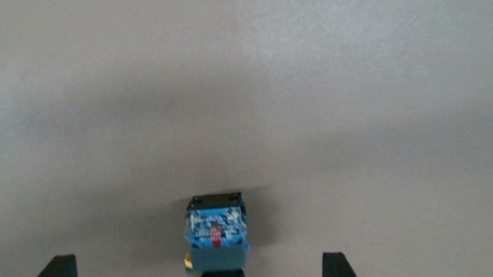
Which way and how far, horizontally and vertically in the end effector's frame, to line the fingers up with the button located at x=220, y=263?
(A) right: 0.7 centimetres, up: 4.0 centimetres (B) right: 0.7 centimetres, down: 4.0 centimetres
(B) right: 0.7 centimetres, down: 4.0 centimetres

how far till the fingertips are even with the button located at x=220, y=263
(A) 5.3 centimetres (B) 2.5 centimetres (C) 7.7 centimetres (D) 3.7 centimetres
(C) 7.7 centimetres

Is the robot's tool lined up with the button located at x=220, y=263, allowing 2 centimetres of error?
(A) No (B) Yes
(A) No

